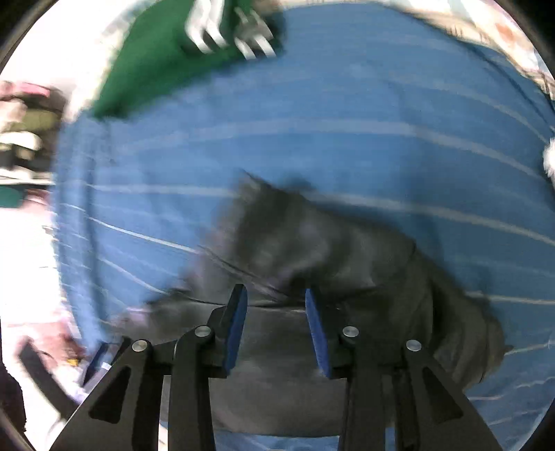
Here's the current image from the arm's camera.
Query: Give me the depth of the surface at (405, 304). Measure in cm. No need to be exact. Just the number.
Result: 14
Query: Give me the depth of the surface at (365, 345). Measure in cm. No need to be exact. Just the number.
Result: 6
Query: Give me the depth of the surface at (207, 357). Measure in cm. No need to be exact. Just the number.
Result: 6
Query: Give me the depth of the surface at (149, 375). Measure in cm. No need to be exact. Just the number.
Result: 5
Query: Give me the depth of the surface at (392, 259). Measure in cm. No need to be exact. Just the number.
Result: 14
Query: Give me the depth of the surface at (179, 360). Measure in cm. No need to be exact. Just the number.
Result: 5
